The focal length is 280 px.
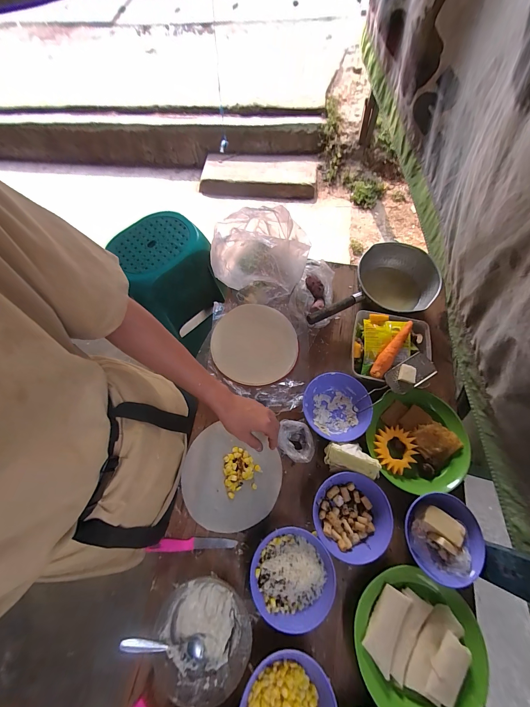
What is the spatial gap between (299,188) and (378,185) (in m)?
0.692

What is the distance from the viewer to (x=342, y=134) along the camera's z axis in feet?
7.379

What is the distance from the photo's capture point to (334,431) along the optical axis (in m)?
0.633

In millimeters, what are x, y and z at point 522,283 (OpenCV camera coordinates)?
(653, -180, 705)

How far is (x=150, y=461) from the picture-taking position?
42.4 centimetres

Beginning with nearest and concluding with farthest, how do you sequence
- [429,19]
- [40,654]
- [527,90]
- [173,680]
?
[173,680]
[527,90]
[429,19]
[40,654]

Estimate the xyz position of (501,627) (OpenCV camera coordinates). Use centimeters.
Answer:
(116.4, 134.2, 141.0)

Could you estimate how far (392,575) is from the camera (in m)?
0.531

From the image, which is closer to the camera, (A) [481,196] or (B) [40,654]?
(A) [481,196]

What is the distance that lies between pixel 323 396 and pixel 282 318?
0.719ft

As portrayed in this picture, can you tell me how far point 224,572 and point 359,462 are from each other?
0.338 meters

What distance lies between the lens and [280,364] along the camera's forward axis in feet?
2.227

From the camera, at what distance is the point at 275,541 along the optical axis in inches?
21.19

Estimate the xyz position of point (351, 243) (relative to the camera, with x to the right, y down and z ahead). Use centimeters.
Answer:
(64.4, -82.7, 204.5)

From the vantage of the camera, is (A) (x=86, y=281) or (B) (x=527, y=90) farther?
(B) (x=527, y=90)

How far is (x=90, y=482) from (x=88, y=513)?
7.5cm

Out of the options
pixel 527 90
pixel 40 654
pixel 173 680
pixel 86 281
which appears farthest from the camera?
pixel 40 654

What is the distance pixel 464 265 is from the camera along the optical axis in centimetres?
89.7

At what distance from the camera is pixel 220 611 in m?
0.515

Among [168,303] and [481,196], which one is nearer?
[481,196]

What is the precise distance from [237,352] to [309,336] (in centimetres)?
19.3

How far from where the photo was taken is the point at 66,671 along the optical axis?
1.088 metres

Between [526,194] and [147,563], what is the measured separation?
187.1cm
